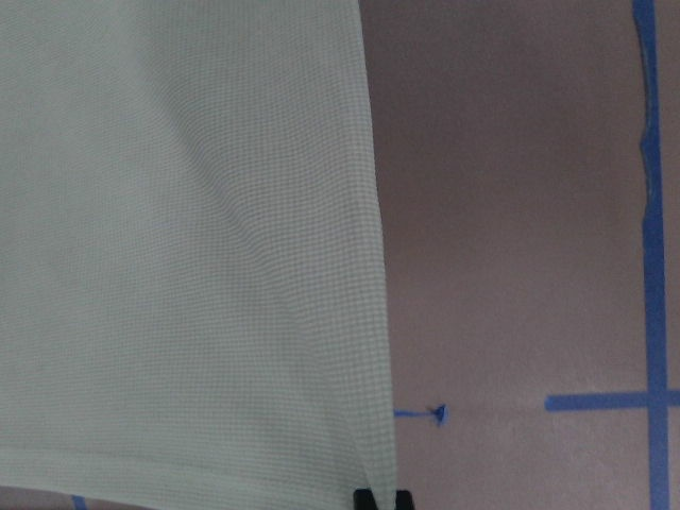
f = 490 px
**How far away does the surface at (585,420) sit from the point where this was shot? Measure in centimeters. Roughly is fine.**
I'd estimate 28 centimeters.

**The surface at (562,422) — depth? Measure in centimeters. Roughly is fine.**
It's roughly 28 centimeters from the lens.

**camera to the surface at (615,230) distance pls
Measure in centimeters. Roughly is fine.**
About 26 centimeters from the camera.

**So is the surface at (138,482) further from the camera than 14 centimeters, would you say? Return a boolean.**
true

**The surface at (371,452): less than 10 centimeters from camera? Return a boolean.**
false

